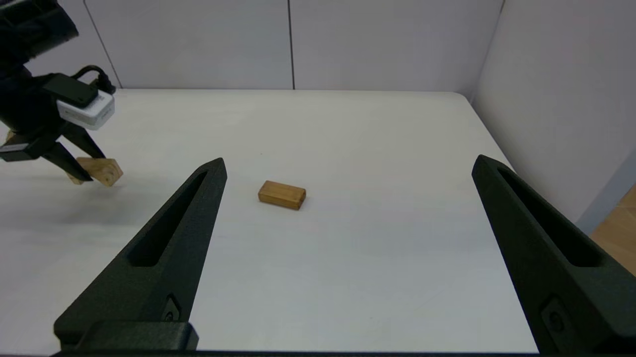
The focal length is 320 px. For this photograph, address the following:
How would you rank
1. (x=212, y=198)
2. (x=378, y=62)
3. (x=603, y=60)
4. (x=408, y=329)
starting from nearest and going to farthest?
(x=212, y=198)
(x=408, y=329)
(x=603, y=60)
(x=378, y=62)

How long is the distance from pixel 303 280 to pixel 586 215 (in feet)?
1.021

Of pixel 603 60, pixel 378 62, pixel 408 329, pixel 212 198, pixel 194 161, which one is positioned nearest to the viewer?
pixel 212 198

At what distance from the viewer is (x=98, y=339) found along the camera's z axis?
0.191ft

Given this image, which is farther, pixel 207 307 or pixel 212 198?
pixel 207 307

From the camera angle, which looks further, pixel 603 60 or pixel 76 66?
pixel 76 66

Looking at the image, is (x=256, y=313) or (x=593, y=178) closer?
(x=256, y=313)

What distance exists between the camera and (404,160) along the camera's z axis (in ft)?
1.585

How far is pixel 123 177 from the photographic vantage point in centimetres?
45.4

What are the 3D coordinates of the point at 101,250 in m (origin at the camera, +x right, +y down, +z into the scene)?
(-0.241, 0.077, 0.352)

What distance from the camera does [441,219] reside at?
1.269 feet

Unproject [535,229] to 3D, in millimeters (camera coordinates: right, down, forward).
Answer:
(59, 13, 86)

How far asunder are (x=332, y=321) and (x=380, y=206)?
0.540 ft

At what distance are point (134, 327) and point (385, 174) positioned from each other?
419 mm

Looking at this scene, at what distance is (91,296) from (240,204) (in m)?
0.344

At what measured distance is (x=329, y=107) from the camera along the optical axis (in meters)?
0.625

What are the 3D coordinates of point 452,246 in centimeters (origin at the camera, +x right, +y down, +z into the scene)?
(14.9, 7.3, 35.4)

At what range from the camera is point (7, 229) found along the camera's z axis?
0.376m

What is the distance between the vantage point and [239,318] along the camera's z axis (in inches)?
11.44

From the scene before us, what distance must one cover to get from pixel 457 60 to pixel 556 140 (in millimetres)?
292

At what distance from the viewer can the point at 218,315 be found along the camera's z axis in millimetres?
293

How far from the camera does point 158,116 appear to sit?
0.598 meters

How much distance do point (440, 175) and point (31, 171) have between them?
0.594 m
